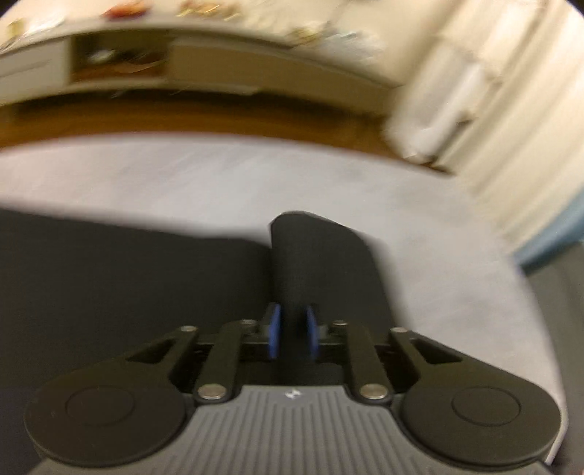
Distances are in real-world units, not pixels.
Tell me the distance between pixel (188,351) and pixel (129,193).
roughly 23.1 centimetres
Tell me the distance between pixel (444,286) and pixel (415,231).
roughly 9.0 centimetres
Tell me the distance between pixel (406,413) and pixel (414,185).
roughly 46.5 centimetres
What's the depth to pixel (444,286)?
Its depth is about 33.3 centimetres.
